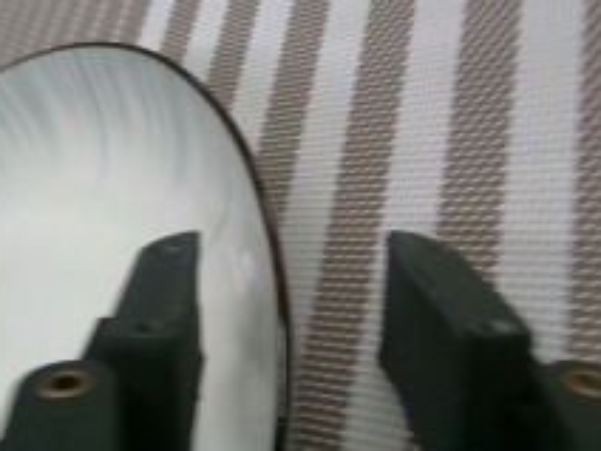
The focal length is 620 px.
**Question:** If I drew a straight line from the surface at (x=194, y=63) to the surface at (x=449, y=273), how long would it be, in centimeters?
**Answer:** Around 11.7 cm.

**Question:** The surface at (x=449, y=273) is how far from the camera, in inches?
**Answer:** Around 3.1 in.

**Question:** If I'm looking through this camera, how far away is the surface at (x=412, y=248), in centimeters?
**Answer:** Around 8.8 cm.

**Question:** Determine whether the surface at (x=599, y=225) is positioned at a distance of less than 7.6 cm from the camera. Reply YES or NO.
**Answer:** NO.

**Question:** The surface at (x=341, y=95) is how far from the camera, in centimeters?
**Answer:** Around 14.2 cm.

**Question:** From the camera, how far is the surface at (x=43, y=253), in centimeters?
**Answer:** Around 16.7 cm.

